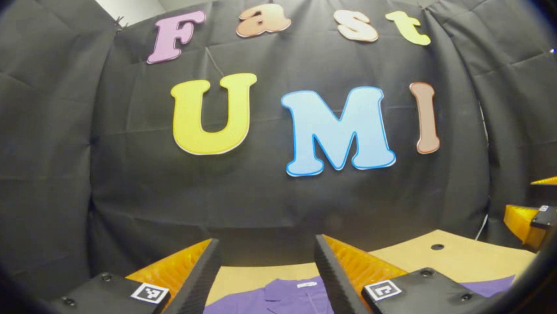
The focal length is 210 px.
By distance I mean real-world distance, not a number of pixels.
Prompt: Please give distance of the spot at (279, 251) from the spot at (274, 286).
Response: 17.8 cm or so.

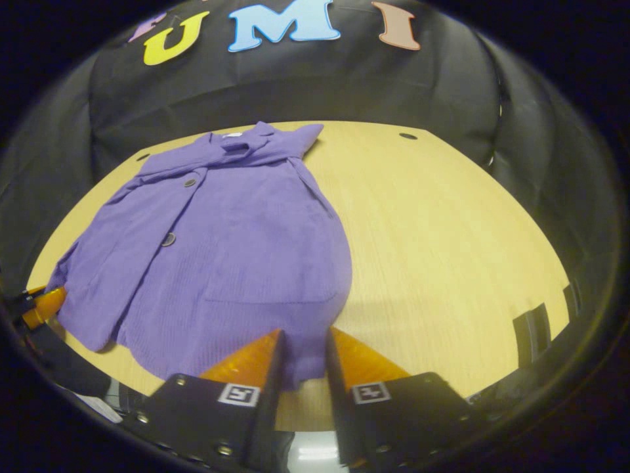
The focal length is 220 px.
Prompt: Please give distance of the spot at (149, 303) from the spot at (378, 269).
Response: 21.3 cm or so.

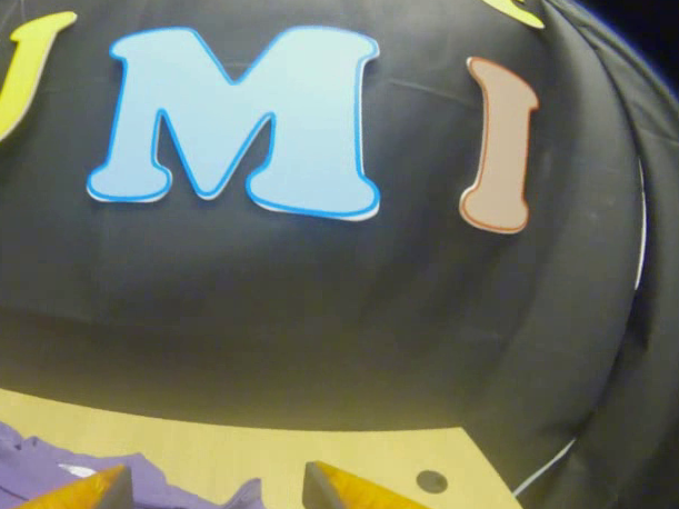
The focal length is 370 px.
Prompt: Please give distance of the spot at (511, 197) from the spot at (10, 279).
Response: 71.6 cm or so.

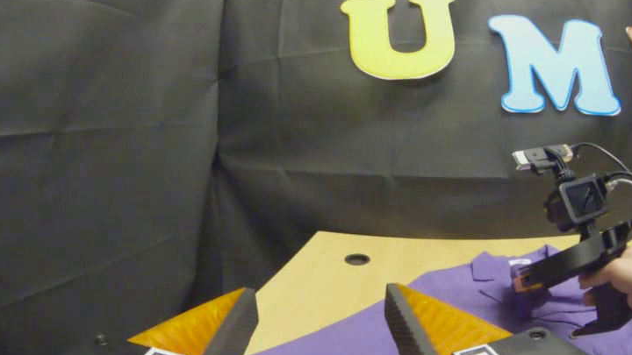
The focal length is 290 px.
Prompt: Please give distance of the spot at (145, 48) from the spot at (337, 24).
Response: 66.7 cm or so.

